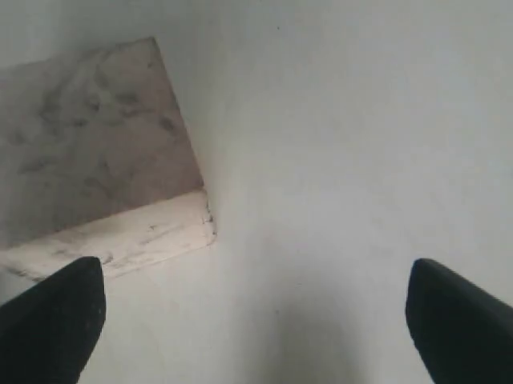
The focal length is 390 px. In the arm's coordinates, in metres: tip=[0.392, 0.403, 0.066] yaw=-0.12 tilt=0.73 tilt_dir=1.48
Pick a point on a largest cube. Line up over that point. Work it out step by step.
Largest cube: at (88, 153)
Going straight down, the gripper lands at: (253, 302)
Error right in the picture ≈ -0.061 m
Error up in the picture ≈ 0.046 m
Picture right, in the arm's axes = (cos(yaw), sin(yaw)) = (cos(-0.12), sin(-0.12)) = (0.993, -0.120)
Picture up, in the arm's axes = (-sin(yaw), cos(yaw)) = (0.120, 0.993)
Move = error right × picture right + error up × picture up = -0.061 × (0.993, -0.120) + 0.046 × (0.120, 0.993) = (-0.055, 0.053) m
Goal = tip + move = (0.392, 0.403) + (-0.055, 0.053) = (0.337, 0.456) m
Distance to move = √((-0.055)² + 0.053²) = 0.076 m
Lined up to begin with (within 0.02 m)? 0.076 ≥ 0.02, so no
